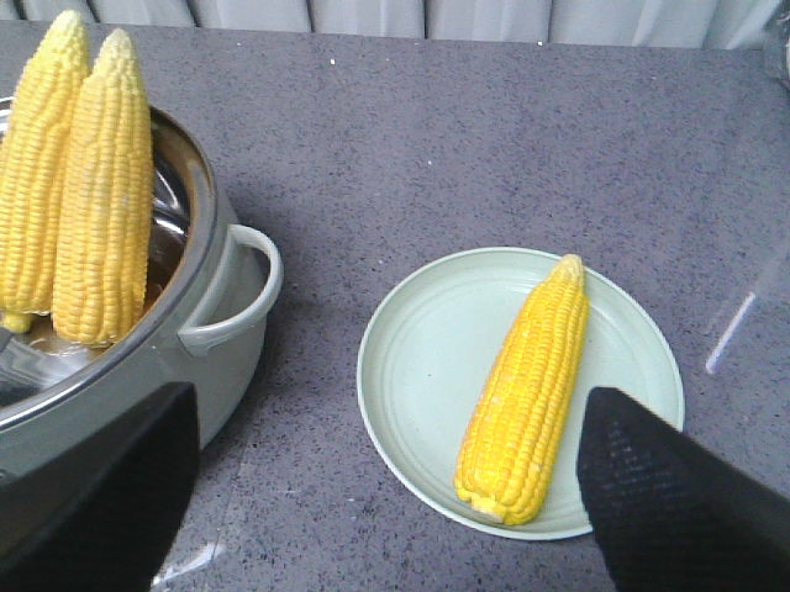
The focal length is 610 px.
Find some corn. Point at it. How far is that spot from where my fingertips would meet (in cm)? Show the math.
Where the fingertips would meet: at (401, 428), depth ≈ 12.0 cm
Corn: at (511, 440), depth ≈ 33.1 cm
Ahead = object depth - fingertip depth = 33.1 - 12.0 = 21.1 cm
Right of the fingertips ≈ 5.9 cm
Down from the fingertips ≈ 5.9 cm
Distance = √(ahead² + right² + down²) = √(21.1² + 5.9² + 5.9²) = 22.7 cm
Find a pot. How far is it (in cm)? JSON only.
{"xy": [199, 333], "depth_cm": 29.2}
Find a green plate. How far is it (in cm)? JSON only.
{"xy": [435, 336], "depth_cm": 41.7}
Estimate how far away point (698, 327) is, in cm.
42.6
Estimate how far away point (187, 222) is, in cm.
38.1
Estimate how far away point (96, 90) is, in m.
0.339
